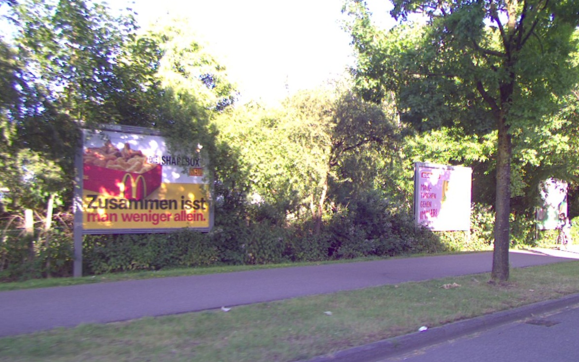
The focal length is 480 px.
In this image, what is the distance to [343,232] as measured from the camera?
58.4 ft

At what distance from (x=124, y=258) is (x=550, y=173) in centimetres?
2142

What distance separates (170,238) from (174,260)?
65 centimetres

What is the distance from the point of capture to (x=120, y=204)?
13.2 meters

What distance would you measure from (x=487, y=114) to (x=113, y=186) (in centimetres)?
948

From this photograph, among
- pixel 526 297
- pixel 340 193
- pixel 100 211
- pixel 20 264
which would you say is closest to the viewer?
pixel 526 297

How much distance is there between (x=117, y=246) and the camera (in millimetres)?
12996

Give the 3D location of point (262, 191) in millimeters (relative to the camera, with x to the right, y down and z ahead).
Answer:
(-801, 304, 14715)

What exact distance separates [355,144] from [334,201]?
8.85 feet

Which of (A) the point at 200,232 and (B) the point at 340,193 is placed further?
(B) the point at 340,193

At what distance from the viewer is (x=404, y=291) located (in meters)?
8.81

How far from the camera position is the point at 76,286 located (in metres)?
8.51

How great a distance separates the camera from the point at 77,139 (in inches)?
499

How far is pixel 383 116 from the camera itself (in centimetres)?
1510

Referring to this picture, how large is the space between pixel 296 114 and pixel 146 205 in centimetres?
550

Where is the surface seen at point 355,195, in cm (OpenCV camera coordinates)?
(240, 51, 1747)

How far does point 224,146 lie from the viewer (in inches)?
557

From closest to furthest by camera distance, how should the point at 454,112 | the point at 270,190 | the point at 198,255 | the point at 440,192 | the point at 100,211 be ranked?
the point at 454,112, the point at 100,211, the point at 198,255, the point at 270,190, the point at 440,192

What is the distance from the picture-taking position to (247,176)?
13931 millimetres

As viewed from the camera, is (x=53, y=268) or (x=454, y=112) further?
(x=53, y=268)

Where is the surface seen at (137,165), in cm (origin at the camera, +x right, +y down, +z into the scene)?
(-419, -41, 1357)

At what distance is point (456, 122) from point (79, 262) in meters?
9.95

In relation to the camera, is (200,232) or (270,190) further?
(270,190)
